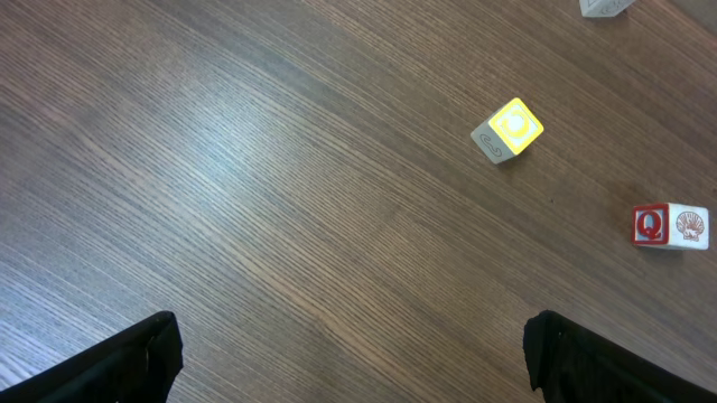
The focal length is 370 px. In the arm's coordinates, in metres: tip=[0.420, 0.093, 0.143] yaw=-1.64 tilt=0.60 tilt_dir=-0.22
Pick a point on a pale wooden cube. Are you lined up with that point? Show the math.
Pale wooden cube: pixel (670, 225)
Spot straight below the gripper: (333, 283)
Offset right in the image ≈ 0.231 m
Offset up in the image ≈ 0.042 m
Image right, in the arm's axes = (cos(yaw), sin(yaw)) = (cos(-1.64), sin(-1.64)) = (-0.069, -0.998)
Image up, in the arm's axes = (-sin(yaw), cos(yaw)) = (0.998, -0.069)
Move = offset right × image right + offset up × image up = 0.231 × (-0.069, -0.998) + 0.042 × (0.998, -0.069) = (0.026, -0.233) m
Goal = tip + move = (0.420, 0.093) + (0.026, -0.233) = (0.446, -0.140) m
Length of the move = √(0.026² + (-0.233)²) = 0.234 m
Lined up (within 0.02 m)? 0.234 ≥ 0.02, so no
